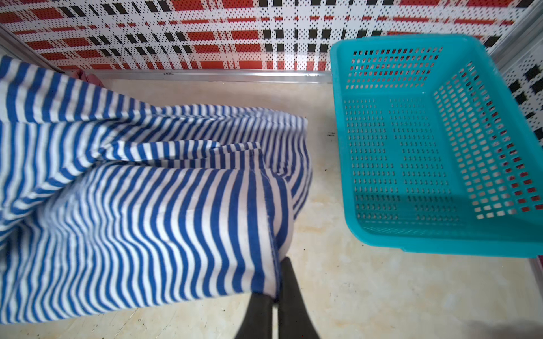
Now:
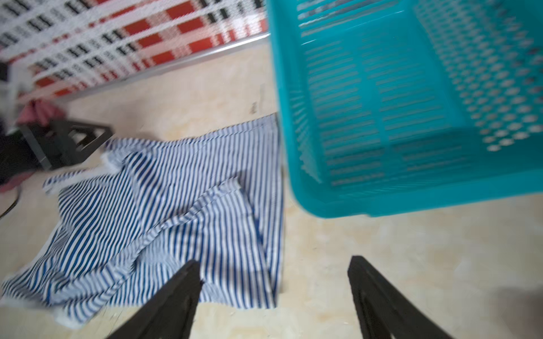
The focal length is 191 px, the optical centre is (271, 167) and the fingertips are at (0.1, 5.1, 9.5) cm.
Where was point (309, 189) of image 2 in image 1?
[357, 218]
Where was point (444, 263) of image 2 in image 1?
[436, 295]
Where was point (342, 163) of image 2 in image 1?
[367, 200]
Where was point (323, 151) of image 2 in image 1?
[354, 188]
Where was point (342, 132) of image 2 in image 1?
[369, 176]
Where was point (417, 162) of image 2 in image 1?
[424, 214]
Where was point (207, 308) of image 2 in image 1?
[238, 300]
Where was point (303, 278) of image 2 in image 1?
[326, 289]
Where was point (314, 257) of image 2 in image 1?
[337, 273]
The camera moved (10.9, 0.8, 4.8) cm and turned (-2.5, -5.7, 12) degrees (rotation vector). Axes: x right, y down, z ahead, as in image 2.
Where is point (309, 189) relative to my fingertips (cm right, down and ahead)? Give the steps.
Match in image 1: (357, 218)
Lens distortion: small
Corrected for the turn = (357, 218) rotated by (2.5, 5.7, -12) degrees = (388, 190)
Disparity in x = 388 - 309 = 79 px
Pixels from centre = 388 - 271 = 117 px
Depth = (focal length * move right - pixels from centre * move ahead) / disparity = (191 * 10.9 - 117 * 4.8) / 79 = (2081.9 - 561.6) / 79 = 1520.3 / 79 = 19.2 cm
Right of the camera = (x - centre x) * depth / focal length = (309 - 271) * 19.2 / 191 = 3.8 cm
Down from the camera = (y - centre y) * depth / focal length = (189 - 167) * 19.2 / 191 = 2.2 cm
Offset = (right, down, depth) - fingertips = (3.8, 2.2, 19.2) - (0.1, 5.1, 9.5) = (3.7, -2.9, 9.7) cm
Between the fingers? no
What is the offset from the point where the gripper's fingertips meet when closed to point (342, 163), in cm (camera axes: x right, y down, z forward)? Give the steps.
Match in image 1: (367, 200)
Lens distortion: small
Corrected for the turn = (367, 200) rotated by (2.5, 5.7, -12) degrees = (396, 169)
Disparity in x = 396 - 342 = 54 px
Pixels from centre = 396 - 271 = 125 px
Depth = (focal length * move right - pixels from centre * move ahead) / disparity = (191 * 10.9 - 125 * 4.8) / 54 = (2081.9 - 600) / 54 = 1481.9 / 54 = 27.4 cm
Right of the camera = (x - centre x) * depth / focal length = (342 - 271) * 27.4 / 191 = 10.2 cm
Down from the camera = (y - centre y) * depth / focal length = (163 - 167) * 27.4 / 191 = -0.6 cm
Offset = (right, down, depth) - fingertips = (10.2, -0.6, 27.4) - (0.1, 5.1, 9.5) = (10.1, -5.7, 17.9) cm
Between the fingers? no
